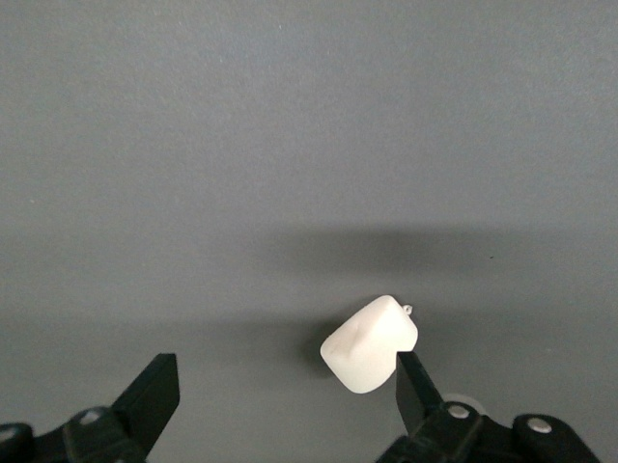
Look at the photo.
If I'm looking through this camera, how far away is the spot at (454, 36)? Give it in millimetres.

The camera is 310 millimetres from the spot at (454, 36).

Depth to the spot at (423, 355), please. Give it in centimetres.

Close to 38.6 centimetres.

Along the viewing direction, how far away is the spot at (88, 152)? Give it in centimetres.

The spot at (88, 152) sits about 33.3 centimetres away.

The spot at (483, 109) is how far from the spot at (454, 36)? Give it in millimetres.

About 66 millimetres.

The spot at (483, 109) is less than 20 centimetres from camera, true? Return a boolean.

false

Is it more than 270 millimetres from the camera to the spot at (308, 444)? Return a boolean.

true

